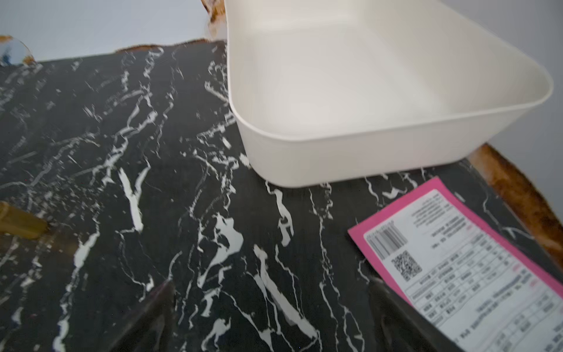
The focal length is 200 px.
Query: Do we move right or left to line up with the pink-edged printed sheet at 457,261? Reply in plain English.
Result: In this image, the pink-edged printed sheet at 457,261 sits on the gripper's right.
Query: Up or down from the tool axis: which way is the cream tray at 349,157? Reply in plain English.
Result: In the gripper's frame, the vertical direction toward the cream tray at 349,157 is up.
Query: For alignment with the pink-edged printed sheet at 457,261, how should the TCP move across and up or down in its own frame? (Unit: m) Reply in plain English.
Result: The alignment correction needed for the pink-edged printed sheet at 457,261 in the end effector's frame is 0.148 metres to the right and 0.040 metres down.
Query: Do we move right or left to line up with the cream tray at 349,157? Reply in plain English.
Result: In this image, the cream tray at 349,157 sits on the gripper's right.
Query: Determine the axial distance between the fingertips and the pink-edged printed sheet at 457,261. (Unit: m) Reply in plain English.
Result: The fingertips would come level with the pink-edged printed sheet at 457,261 after a forward move of 0.053 metres.
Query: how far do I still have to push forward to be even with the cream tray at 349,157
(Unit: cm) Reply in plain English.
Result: The axial distance from the jaws to the cream tray at 349,157 is 8.6 centimetres.
